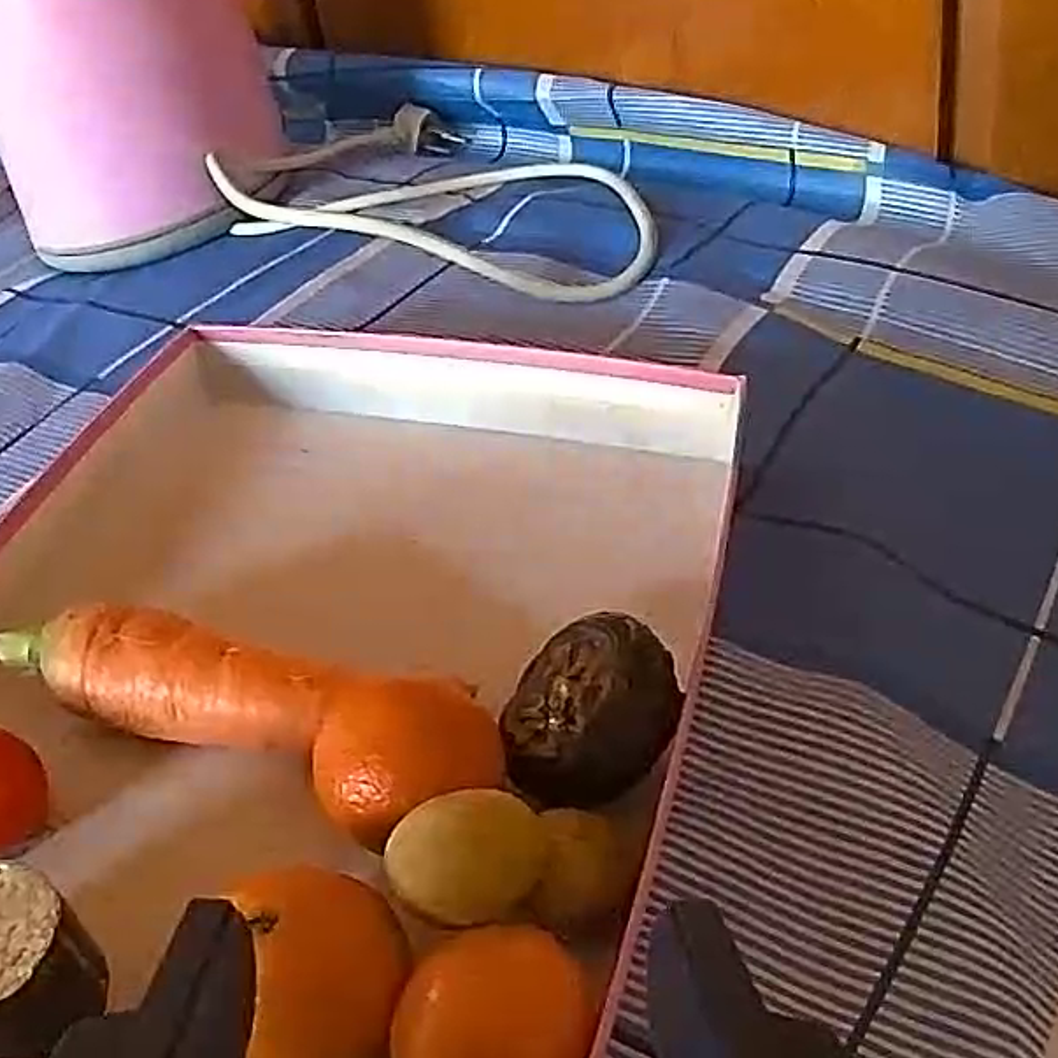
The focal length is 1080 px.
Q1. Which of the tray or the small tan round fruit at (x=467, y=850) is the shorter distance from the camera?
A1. small tan round fruit

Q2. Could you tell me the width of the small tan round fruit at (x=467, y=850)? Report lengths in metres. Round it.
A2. 0.03

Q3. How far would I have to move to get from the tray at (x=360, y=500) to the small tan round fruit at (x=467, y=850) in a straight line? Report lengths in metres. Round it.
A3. 0.16

